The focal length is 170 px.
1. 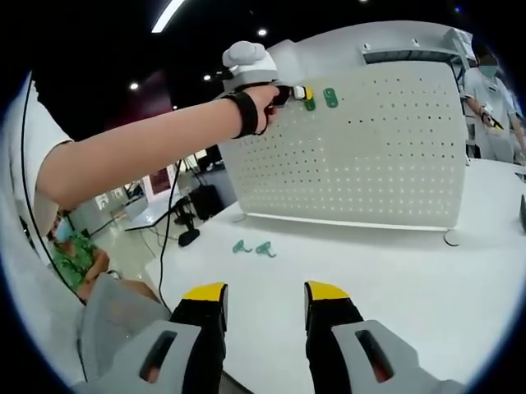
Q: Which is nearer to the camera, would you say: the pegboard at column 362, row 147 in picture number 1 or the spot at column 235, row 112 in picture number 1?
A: The spot at column 235, row 112 in picture number 1
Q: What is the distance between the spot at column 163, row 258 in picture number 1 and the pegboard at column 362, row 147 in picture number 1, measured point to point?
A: Around 698 mm
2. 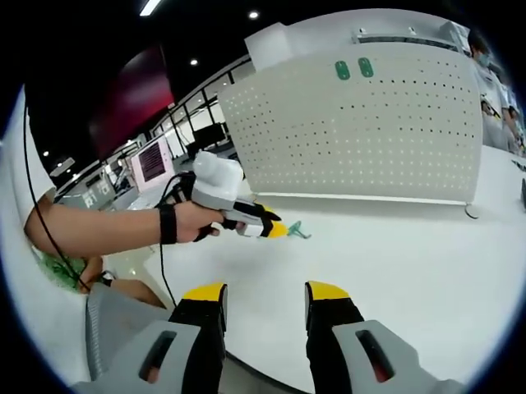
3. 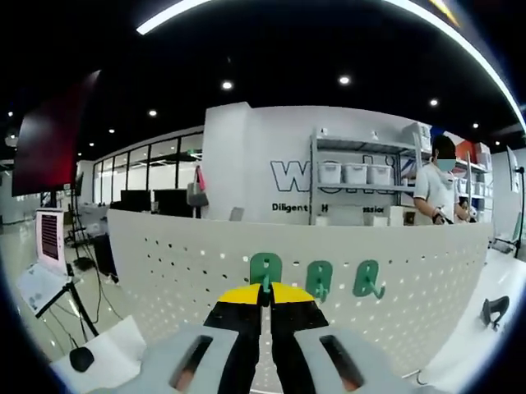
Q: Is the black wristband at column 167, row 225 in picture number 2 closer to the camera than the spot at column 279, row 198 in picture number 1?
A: Yes
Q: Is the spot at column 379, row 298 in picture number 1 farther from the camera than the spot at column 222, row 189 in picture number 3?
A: No
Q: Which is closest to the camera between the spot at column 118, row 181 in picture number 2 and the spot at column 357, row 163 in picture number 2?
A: The spot at column 357, row 163 in picture number 2
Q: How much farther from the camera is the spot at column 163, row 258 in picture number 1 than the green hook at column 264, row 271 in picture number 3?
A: 370 mm
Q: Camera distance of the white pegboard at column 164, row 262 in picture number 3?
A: Around 199 mm
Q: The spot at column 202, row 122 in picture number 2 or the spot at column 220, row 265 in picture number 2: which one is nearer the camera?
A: The spot at column 220, row 265 in picture number 2
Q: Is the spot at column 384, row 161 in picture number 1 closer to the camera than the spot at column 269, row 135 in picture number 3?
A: Yes
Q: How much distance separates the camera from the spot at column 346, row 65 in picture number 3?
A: Around 1656 mm
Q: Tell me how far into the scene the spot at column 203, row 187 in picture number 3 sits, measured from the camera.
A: Around 2462 mm
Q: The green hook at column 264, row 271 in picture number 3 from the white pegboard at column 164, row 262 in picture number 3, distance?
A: Around 142 mm
